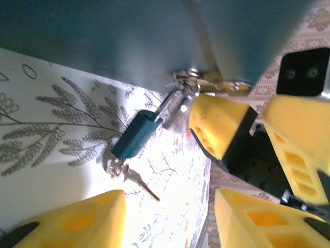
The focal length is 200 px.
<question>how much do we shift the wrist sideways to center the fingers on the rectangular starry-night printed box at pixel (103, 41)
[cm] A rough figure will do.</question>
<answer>left 2 centimeters</answer>
